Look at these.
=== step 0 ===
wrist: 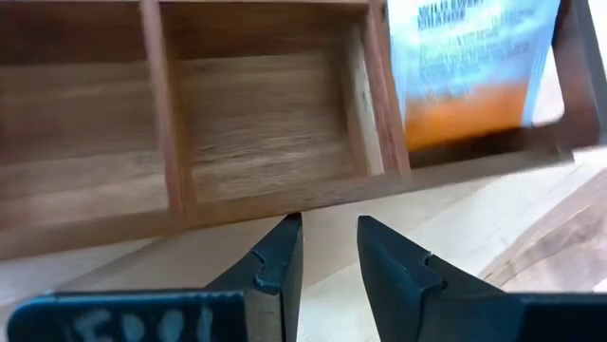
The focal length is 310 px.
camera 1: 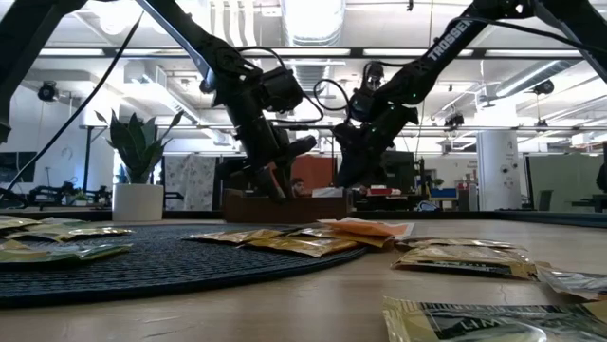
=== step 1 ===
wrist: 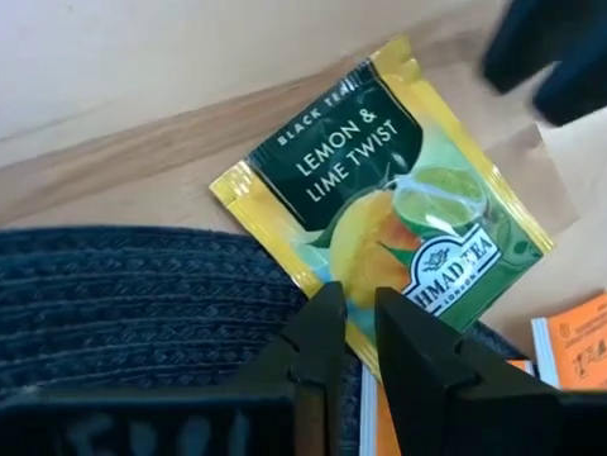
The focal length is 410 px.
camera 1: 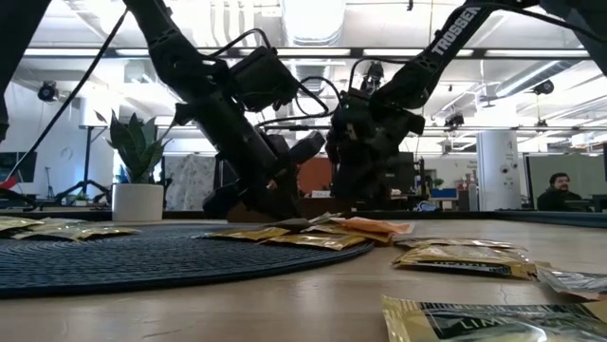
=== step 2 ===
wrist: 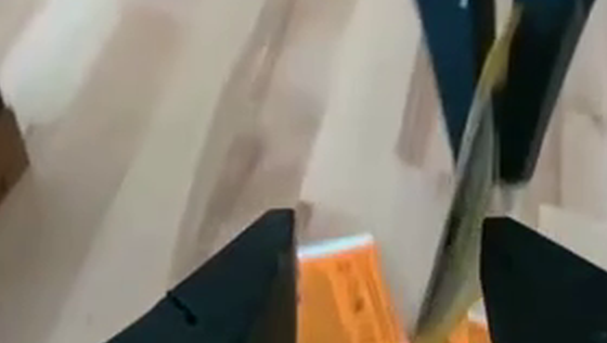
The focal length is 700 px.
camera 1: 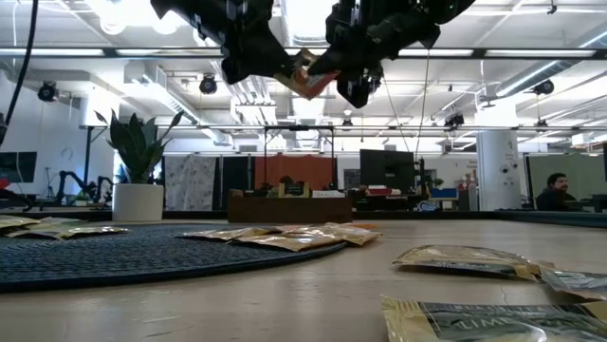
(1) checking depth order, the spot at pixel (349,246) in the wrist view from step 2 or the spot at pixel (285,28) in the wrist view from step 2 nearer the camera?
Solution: spot at pixel (349,246) in the wrist view from step 2
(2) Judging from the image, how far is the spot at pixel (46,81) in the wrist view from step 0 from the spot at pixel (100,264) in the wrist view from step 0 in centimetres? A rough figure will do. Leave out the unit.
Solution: 7
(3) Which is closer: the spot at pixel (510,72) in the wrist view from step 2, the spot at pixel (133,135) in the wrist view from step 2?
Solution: spot at pixel (510,72) in the wrist view from step 2
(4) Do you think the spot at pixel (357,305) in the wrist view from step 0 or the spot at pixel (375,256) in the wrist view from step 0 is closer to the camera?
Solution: spot at pixel (375,256) in the wrist view from step 0
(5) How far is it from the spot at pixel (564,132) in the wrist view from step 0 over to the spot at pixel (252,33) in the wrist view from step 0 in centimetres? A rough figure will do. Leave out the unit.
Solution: 12
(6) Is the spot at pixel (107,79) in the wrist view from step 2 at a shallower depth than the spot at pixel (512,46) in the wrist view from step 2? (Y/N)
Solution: N
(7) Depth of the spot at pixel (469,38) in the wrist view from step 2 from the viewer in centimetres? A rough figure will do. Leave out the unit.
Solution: 13
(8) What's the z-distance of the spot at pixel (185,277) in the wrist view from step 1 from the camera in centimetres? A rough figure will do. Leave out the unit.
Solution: 9
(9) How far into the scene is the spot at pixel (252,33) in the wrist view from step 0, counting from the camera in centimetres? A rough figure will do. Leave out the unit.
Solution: 12
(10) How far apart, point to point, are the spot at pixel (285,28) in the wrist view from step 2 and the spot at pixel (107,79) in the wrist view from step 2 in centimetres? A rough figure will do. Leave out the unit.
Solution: 11
